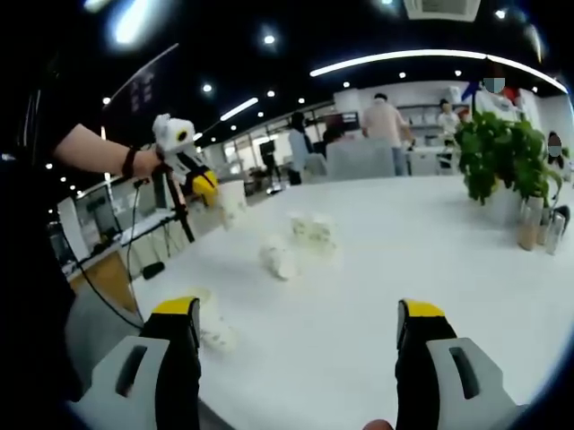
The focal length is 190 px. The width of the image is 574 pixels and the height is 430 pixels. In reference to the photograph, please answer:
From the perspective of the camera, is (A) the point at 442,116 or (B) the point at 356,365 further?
(A) the point at 442,116

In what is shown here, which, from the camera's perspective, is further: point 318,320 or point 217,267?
point 217,267

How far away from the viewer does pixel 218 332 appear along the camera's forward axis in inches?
8.23

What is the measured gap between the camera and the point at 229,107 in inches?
163.94

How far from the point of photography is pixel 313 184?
49.90 inches

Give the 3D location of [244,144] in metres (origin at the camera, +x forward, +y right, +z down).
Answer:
(5.273, -1.559, -2.199)

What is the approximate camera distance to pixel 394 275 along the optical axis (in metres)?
0.30

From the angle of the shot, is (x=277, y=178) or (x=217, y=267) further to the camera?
(x=277, y=178)

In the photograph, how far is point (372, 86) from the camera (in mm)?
3875

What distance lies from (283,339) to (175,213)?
25.79 inches

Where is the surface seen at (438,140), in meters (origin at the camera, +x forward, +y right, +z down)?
(3.397, 3.437, -1.891)

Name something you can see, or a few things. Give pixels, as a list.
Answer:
- potted plant (502,161)

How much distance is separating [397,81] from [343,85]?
1480 mm

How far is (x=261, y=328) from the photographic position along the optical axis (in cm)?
26.2

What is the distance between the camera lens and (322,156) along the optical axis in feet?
7.39

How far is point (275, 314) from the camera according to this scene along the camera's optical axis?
28.5cm

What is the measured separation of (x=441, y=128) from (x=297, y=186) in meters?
4.31

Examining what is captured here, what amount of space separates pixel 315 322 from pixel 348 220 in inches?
15.13
